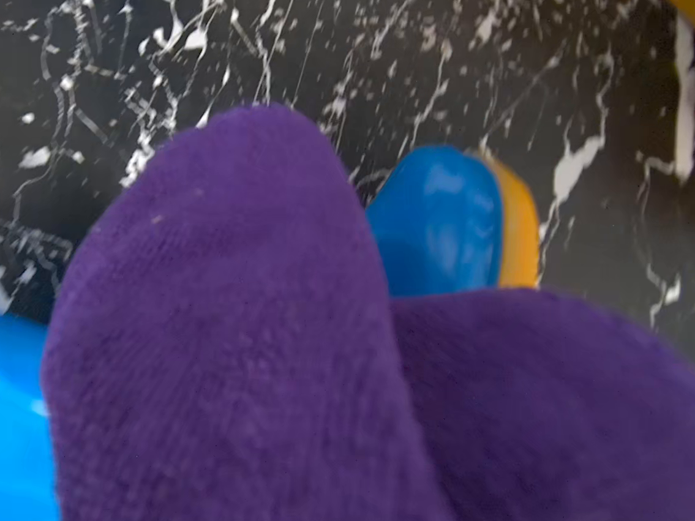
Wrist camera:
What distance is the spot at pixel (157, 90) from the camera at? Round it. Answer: The depth is 18 cm.
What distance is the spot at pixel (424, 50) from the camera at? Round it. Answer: The depth is 20 cm.
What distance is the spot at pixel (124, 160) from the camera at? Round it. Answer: The depth is 18 cm.
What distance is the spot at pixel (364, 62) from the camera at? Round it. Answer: The depth is 20 cm.
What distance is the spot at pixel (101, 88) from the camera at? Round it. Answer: The depth is 18 cm.
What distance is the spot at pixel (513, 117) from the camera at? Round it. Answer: The depth is 21 cm.
